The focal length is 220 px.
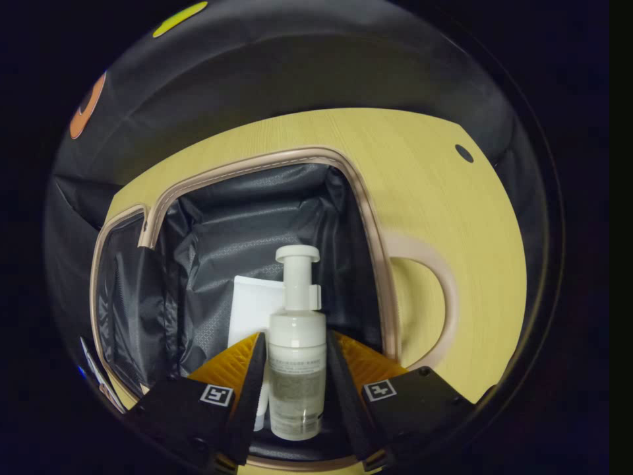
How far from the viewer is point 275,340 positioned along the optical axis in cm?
10.3

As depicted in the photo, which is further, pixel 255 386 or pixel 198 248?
pixel 198 248

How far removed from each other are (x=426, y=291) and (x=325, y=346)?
16.9 centimetres

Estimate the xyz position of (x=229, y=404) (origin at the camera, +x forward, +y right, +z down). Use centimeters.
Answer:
(5.0, -2.9, 6.7)

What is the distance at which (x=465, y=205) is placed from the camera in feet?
0.890

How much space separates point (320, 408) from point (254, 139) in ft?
1.476

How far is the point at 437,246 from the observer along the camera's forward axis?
0.247m

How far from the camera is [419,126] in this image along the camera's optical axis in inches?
13.95

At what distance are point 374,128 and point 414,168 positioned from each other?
125 mm

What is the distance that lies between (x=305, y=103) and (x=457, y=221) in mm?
414

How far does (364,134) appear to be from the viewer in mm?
342

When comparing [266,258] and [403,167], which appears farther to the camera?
[403,167]

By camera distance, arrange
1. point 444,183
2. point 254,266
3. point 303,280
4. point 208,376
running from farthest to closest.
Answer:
point 444,183
point 254,266
point 303,280
point 208,376

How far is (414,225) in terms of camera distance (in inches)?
10.24

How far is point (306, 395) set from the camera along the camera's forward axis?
0.088 m

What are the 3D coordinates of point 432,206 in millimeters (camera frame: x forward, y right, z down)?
(272, 163, -52)

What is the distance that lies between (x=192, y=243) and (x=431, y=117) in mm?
548

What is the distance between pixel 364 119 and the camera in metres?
0.366

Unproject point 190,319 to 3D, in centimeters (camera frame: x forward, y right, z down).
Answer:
(18.5, -13.2, 9.7)

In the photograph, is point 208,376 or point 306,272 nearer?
point 208,376

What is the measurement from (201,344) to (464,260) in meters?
0.333

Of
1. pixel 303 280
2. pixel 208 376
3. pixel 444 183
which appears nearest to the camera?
pixel 208 376

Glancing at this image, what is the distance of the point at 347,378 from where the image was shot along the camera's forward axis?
0.248ft
